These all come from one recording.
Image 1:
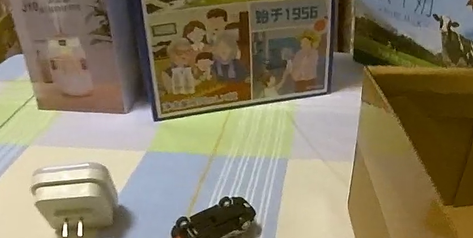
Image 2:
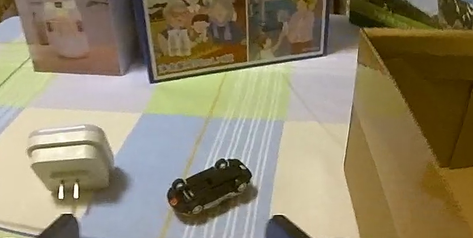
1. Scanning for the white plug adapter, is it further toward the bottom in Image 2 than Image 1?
No.
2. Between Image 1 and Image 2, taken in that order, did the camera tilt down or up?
Down.
